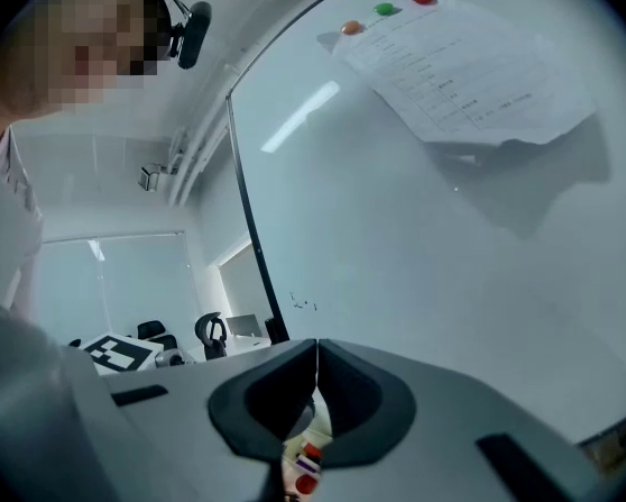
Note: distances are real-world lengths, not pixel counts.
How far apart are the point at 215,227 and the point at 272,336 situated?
2.202m

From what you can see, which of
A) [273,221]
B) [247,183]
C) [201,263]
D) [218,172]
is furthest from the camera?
[201,263]

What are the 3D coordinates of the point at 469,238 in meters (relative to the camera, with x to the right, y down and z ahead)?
(0.130, -0.012, 0.111)

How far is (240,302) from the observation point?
210.0 cm

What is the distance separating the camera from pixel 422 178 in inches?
5.14

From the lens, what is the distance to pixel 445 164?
0.116 m

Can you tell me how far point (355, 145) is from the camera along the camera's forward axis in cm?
16.5

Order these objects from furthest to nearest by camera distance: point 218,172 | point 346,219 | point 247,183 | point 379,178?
point 218,172, point 247,183, point 346,219, point 379,178

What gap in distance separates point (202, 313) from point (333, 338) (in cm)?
257.0

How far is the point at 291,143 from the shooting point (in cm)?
21.9

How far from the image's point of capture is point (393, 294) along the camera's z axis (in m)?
0.156

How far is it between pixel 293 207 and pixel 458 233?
18.9cm

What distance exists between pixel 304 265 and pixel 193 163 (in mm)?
2347

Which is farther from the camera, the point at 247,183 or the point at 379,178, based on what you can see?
the point at 247,183

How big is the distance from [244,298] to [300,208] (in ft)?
6.941

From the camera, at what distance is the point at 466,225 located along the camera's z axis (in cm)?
11.2

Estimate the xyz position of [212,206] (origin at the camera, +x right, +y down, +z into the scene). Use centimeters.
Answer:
(-136.1, -62.1, 209.0)

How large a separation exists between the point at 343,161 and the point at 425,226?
0.109 m

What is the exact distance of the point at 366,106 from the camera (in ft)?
0.494

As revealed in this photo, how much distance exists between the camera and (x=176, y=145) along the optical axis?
1.559 metres

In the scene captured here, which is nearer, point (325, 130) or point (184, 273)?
point (325, 130)

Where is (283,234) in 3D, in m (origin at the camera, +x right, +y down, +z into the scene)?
(-0.043, -0.024, 0.241)

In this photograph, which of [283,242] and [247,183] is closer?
[283,242]
